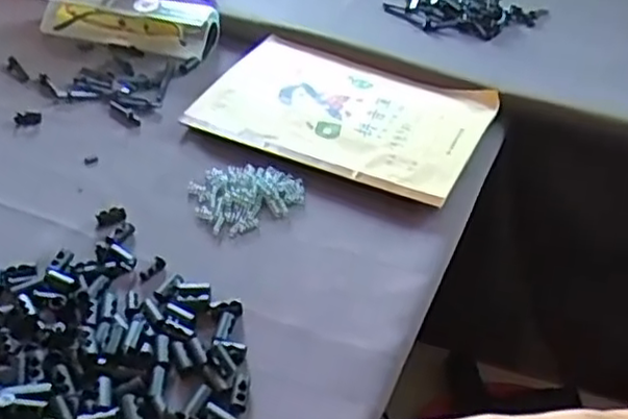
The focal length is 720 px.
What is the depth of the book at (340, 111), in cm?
55.3
